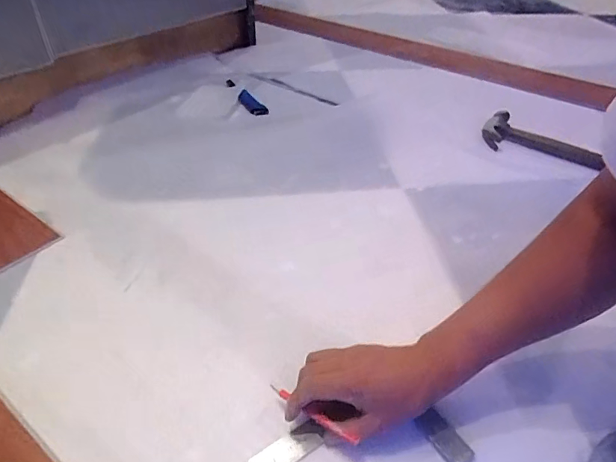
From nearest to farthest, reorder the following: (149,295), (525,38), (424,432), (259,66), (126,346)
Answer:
(424,432)
(126,346)
(149,295)
(259,66)
(525,38)

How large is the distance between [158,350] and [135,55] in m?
0.85

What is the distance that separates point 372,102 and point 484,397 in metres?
0.70

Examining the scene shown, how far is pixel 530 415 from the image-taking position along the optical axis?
45.8 cm

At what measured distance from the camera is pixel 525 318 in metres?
0.40

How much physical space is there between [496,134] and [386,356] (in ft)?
2.10

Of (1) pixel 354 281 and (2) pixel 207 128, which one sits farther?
(2) pixel 207 128

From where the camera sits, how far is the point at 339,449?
1.391 ft

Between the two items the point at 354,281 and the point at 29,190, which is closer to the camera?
the point at 354,281

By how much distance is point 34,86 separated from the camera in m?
0.83

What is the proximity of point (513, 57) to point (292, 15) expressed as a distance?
2.454 ft

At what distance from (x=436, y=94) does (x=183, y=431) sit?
945 mm

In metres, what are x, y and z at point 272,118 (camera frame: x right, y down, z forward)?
(-0.078, -0.248, 0.936)

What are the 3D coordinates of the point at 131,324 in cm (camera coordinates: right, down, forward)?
(-22.1, 11.7, 53.1)

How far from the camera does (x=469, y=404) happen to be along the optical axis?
45.8 cm

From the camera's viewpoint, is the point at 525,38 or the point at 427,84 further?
the point at 525,38

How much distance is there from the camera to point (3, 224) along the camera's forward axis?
2.149 feet

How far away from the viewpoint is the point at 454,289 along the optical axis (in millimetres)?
582

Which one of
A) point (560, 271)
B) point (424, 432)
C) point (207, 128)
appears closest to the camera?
point (560, 271)

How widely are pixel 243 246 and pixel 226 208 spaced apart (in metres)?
0.09

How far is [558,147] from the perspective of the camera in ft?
2.81

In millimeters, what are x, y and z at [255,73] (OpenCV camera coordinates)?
(-132, -393, 1059)

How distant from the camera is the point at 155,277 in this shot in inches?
22.94
